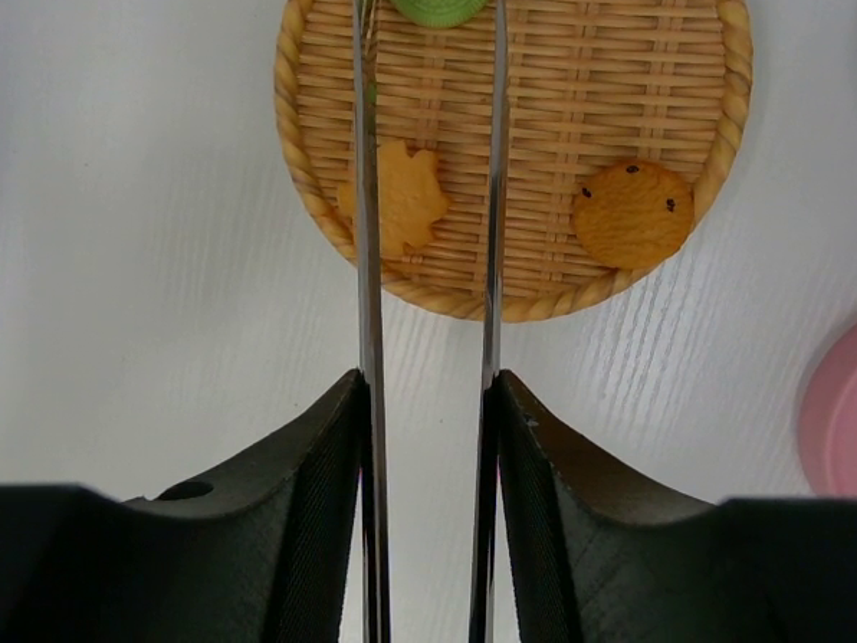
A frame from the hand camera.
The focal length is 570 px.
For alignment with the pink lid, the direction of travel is right.
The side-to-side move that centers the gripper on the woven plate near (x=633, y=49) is 3.0 inches right.
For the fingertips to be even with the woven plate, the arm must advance 5.1 inches.
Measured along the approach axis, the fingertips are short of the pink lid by 0.9 inches.
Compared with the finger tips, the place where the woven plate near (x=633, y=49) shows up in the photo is higher.
